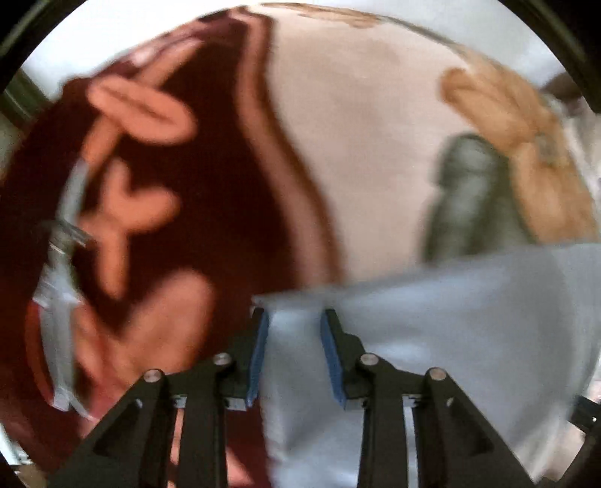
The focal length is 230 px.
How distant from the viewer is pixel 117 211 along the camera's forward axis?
14.7 centimetres

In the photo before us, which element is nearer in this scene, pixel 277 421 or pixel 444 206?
pixel 277 421

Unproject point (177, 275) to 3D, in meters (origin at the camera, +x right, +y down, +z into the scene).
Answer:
(-0.074, 0.013, 0.135)

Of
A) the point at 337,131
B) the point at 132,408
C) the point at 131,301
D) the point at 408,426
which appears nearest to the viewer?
the point at 132,408

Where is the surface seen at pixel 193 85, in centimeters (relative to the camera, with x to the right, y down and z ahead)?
(-9.6, -16.5, 16.2)

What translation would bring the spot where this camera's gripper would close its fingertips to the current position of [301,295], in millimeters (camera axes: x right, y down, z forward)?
(5, -12, 1)

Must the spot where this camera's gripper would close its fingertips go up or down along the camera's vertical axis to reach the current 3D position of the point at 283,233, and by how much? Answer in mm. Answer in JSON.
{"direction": "up", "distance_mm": 48}

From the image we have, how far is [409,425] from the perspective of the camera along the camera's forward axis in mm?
95

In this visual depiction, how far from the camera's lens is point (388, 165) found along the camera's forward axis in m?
0.15

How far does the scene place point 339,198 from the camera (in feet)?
0.48

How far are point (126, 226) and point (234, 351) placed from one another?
5.37 inches

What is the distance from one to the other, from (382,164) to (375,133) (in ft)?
0.10

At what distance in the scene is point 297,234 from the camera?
0.14 meters

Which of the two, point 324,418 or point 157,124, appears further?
point 157,124

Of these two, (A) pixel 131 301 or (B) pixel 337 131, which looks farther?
(B) pixel 337 131

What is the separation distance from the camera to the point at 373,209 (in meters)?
0.14

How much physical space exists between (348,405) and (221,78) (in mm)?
253

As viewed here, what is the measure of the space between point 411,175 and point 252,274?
0.443 ft

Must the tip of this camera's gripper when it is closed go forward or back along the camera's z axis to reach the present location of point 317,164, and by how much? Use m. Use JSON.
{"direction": "forward", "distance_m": 0.022}

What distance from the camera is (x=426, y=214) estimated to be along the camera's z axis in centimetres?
14.2

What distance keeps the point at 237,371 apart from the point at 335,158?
0.14 meters

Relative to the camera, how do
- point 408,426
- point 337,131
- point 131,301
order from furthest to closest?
point 337,131 > point 131,301 > point 408,426

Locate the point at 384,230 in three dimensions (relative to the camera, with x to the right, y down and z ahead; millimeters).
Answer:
(60, -16, 141)

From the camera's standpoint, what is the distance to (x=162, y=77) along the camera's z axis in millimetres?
160

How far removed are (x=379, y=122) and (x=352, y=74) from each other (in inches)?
2.51

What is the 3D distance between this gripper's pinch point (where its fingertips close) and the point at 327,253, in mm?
43

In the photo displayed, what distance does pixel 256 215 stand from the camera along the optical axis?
14.4 centimetres
